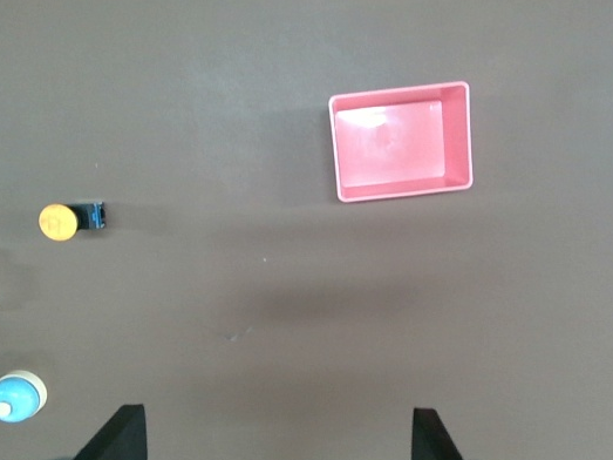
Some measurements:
Teleop check: in the wrist view, should I jog up or down to line up with the yellow cap, and how far?
A) down: 55 millimeters B) up: 55 millimeters
B) up: 55 millimeters

In order to align with the yellow cap, should the arm translate left or right?
A) right B) left
B) left

Would a 600 millimeters advance of the TCP along its approach vector fall short of the yellow cap?
A) Yes B) No
B) No

